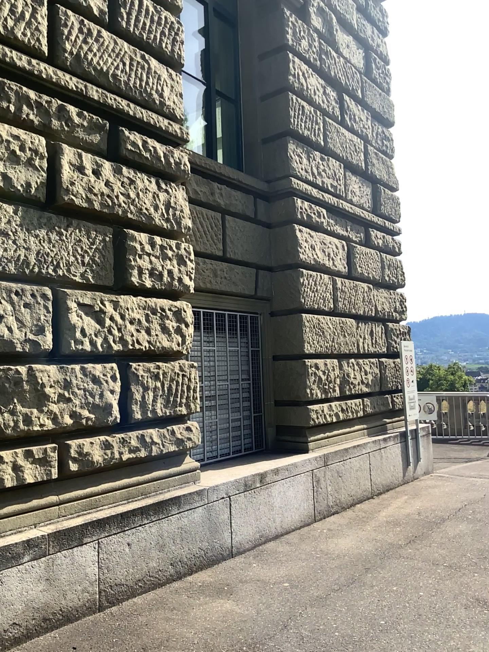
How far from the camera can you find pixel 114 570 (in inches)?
140

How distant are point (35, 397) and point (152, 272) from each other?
4.44ft

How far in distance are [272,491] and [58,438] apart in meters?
2.21

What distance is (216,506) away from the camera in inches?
173

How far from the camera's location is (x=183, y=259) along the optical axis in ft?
14.9

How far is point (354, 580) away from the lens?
12.9 feet

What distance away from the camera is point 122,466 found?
3875mm

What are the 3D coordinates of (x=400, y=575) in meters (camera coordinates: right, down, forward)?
(1.16, 1.90, 4.01)

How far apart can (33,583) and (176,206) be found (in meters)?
2.93

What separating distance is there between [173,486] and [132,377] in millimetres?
945

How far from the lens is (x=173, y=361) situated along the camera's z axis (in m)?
4.35

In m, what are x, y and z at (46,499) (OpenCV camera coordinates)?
(-1.24, 1.13, 3.40)

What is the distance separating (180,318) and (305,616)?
233 centimetres

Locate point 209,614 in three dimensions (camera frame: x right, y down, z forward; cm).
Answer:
(-22, 184, 338)

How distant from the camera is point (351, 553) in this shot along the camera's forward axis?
179 inches

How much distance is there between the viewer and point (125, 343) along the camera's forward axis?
399cm

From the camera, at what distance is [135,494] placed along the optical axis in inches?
155
